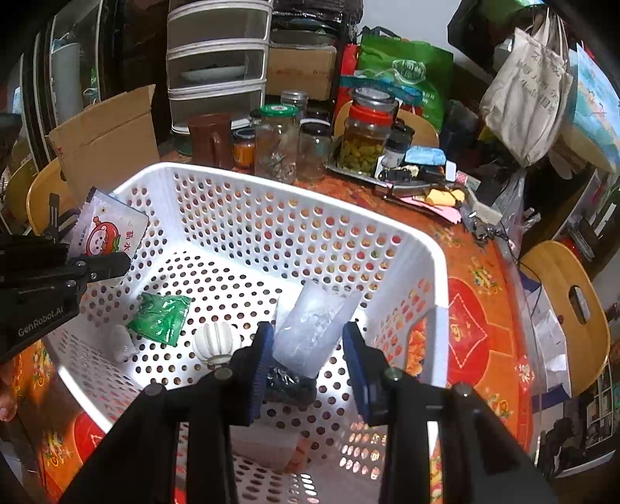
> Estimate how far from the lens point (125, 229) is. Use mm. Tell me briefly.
About 139mm.
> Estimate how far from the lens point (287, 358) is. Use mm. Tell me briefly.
About 133mm.
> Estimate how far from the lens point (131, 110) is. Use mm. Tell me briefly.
About 285mm.
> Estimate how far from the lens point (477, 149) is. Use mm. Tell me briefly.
About 697mm.
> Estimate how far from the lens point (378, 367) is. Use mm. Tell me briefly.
About 82mm.
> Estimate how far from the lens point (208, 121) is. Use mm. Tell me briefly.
About 351mm.
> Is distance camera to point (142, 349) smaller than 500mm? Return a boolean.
True
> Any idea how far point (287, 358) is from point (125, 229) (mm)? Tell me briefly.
They're about 149mm apart.
